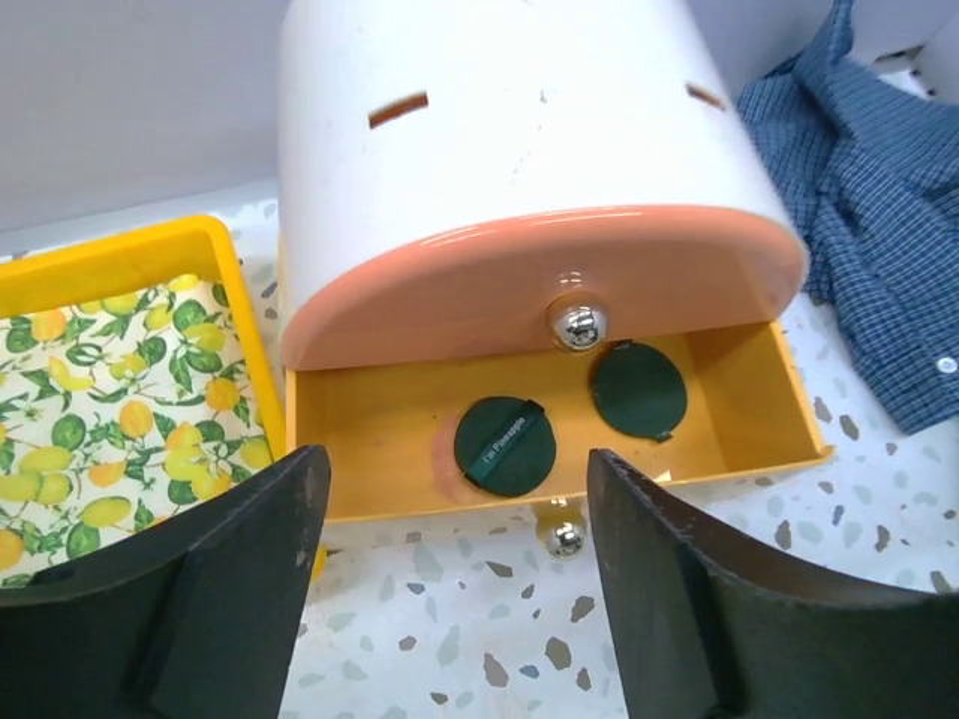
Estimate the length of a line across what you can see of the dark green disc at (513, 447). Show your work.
Actual size ≈ 5.1 cm
Edges: (454, 447), (555, 447)
Size in the image = 555 − 454 = 101 px
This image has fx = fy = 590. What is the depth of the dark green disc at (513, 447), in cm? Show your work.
Depth = focal length × actual size ÷ size in the image = 590 × 5.1 ÷ 101 = 29.8 cm
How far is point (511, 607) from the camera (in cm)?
36.6
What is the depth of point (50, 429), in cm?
34.6
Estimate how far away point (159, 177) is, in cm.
44.4
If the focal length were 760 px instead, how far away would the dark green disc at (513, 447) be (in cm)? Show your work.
Depth = focal length × actual size ÷ size in the image = 760 × 5.1 ÷ 101 = 38.4 cm
